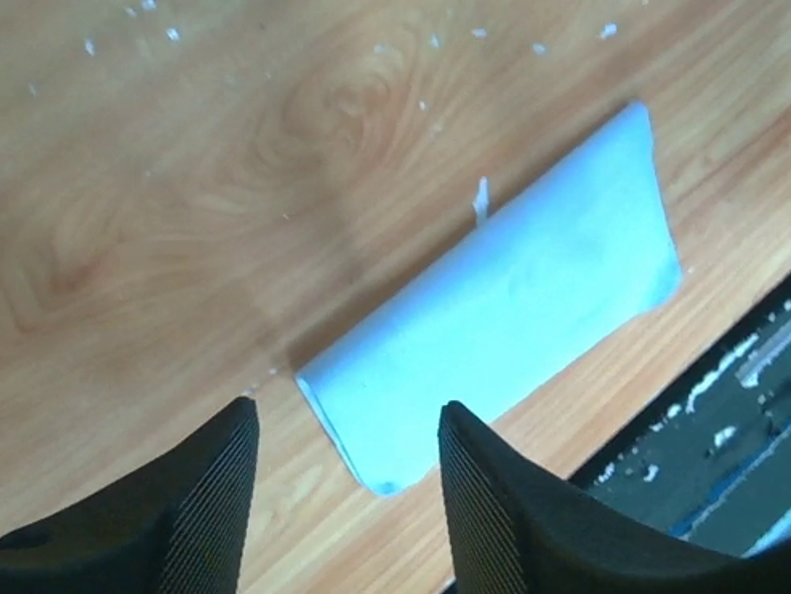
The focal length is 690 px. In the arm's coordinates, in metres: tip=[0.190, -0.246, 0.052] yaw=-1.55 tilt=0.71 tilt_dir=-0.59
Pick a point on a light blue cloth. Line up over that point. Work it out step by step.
Light blue cloth: at (567, 264)
Spot straight below the gripper: (271, 345)
Error right in the image: about 0.102 m
Error up in the image: about 0.014 m
Image right, in the arm's axes = (cos(yaw), sin(yaw)) = (cos(-1.55), sin(-1.55)) = (0.021, -1.000)
Image up, in the arm's axes = (-sin(yaw), cos(yaw)) = (1.000, 0.021)
Move = error right * image right + error up * image up = 0.102 * (0.021, -1.000) + 0.014 * (1.000, 0.021) = (0.016, -0.102) m
Goal = tip + move = (0.190, -0.246) + (0.016, -0.102) = (0.206, -0.348) m
Length of the move = sqrt(0.016^2 + (-0.102)^2) = 0.103 m
Lined up before moving (within 0.02 m)? 0.103 >= 0.02, so no
